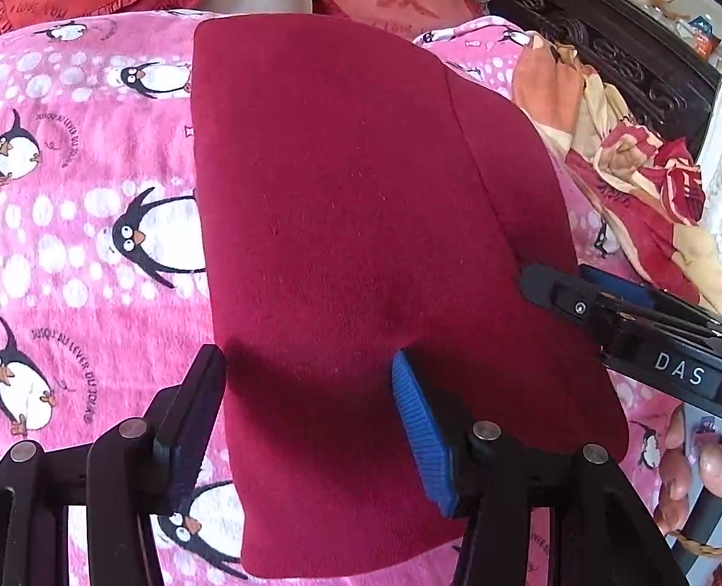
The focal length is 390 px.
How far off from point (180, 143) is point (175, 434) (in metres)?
0.163

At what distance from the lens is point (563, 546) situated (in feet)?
0.189

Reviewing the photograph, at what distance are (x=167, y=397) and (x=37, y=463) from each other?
0.126ft

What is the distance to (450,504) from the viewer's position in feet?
0.230

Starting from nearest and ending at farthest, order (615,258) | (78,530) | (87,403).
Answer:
(78,530) → (87,403) → (615,258)

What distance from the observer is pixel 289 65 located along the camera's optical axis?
159mm

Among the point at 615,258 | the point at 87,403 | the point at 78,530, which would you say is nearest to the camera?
the point at 78,530

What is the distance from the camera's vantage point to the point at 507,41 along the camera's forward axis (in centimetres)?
40.8

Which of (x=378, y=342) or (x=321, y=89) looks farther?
(x=321, y=89)

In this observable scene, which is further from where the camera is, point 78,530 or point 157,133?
point 157,133

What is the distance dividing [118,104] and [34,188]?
7.6cm

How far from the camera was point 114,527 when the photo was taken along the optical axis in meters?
0.046

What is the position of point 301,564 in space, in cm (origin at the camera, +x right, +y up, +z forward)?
(-1.7, -9.4, 10.9)

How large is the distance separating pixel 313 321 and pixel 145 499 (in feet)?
0.269

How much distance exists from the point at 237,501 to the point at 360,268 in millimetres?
110

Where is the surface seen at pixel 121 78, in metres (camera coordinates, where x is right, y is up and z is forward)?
(-0.156, 0.143, 0.193)

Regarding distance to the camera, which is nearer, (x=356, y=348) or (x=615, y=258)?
(x=356, y=348)

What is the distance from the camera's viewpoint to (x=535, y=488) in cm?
7.0

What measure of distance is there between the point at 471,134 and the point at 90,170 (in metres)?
0.197

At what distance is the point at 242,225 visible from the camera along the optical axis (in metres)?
0.139

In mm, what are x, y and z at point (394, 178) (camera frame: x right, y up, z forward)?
(15, 47, 155)

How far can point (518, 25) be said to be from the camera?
0.910 m

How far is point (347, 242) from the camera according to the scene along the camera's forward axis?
14.2 centimetres
